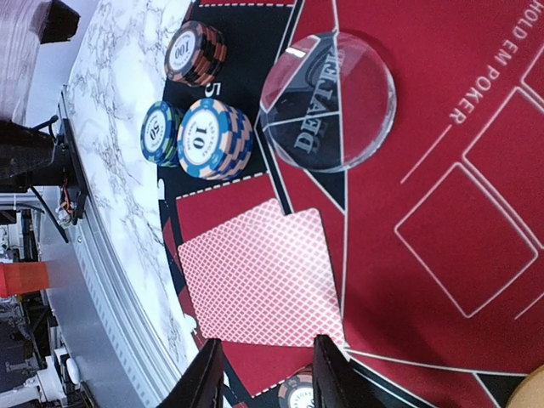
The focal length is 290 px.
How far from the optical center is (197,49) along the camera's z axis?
0.488ft

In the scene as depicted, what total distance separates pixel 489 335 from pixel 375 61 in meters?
0.114

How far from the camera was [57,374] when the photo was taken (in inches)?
25.06

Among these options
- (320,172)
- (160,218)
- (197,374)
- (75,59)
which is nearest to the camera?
(197,374)

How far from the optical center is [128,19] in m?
0.264

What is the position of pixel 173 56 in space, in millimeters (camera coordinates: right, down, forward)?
(-57, -91, 163)

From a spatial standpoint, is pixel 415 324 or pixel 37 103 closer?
pixel 415 324

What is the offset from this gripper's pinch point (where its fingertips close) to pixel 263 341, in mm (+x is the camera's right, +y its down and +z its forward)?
(-2, 22, 50)

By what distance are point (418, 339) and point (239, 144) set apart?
0.115 m

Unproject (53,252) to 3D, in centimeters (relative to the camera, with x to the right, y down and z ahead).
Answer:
(-44.1, 10.7, 49.8)

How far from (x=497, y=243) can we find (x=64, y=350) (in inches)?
32.64

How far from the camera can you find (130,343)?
0.259 m

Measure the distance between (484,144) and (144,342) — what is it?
0.953ft

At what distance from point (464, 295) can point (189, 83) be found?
0.178 m

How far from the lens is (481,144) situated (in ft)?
0.267

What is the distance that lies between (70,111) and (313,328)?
488 mm

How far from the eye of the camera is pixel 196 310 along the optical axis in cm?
17.8

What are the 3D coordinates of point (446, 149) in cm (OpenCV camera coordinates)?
(6.5, -1.9, 9.0)

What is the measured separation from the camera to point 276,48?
5.33 inches

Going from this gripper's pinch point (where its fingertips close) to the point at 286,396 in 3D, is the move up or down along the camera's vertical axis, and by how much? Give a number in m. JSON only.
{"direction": "down", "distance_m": 0.040}

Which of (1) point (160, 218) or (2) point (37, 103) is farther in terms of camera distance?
(2) point (37, 103)

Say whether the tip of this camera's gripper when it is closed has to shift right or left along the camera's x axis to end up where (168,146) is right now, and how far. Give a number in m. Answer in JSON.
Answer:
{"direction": "left", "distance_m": 0.059}

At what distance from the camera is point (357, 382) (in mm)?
64

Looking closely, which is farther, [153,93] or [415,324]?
[153,93]

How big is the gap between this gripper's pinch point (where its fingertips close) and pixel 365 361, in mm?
47

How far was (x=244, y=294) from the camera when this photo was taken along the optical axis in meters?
0.151

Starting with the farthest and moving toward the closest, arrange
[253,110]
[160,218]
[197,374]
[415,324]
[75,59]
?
[75,59]
[160,218]
[253,110]
[415,324]
[197,374]
